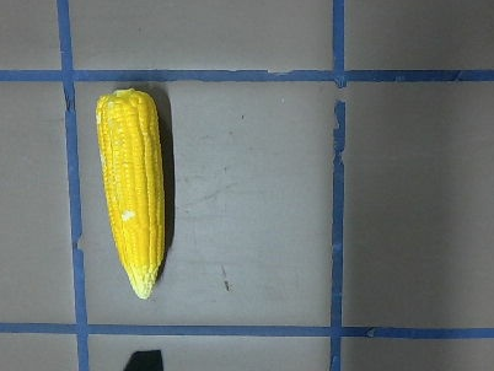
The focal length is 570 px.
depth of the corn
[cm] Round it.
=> Somewhere near 47 centimeters.
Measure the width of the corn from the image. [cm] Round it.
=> About 5 centimeters, judging by the image.
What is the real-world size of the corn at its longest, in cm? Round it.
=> Roughly 19 centimeters at its longest.
